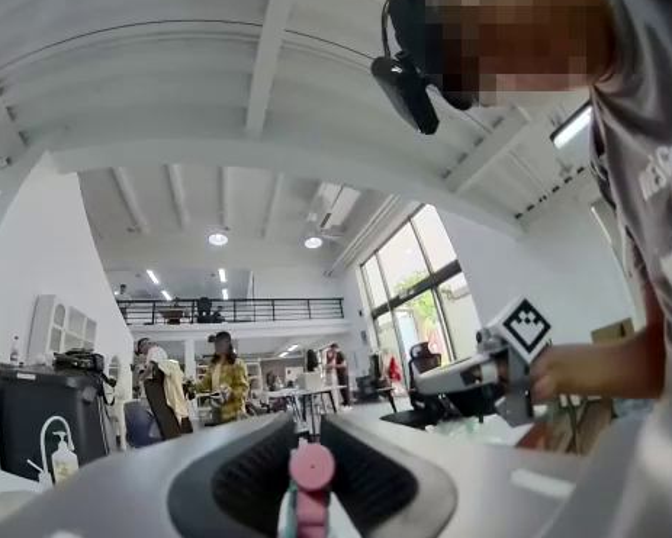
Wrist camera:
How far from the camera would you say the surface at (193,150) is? approximately 111.0 centimeters
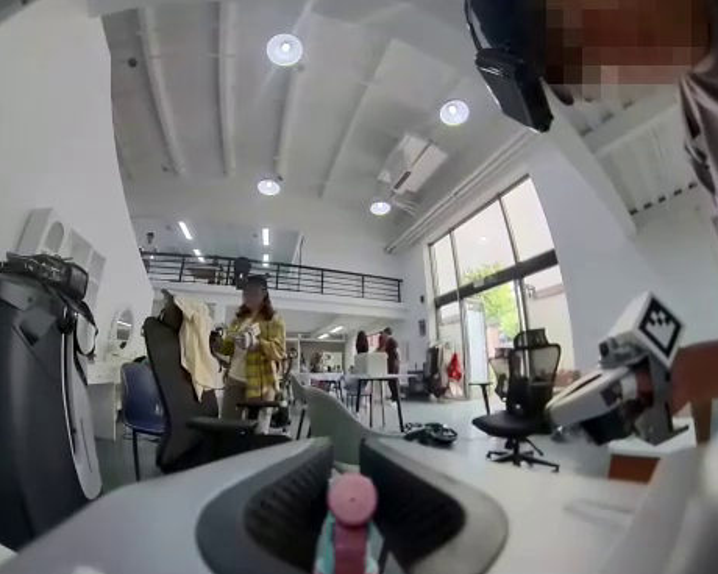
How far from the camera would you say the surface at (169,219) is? approximately 524.9 centimeters
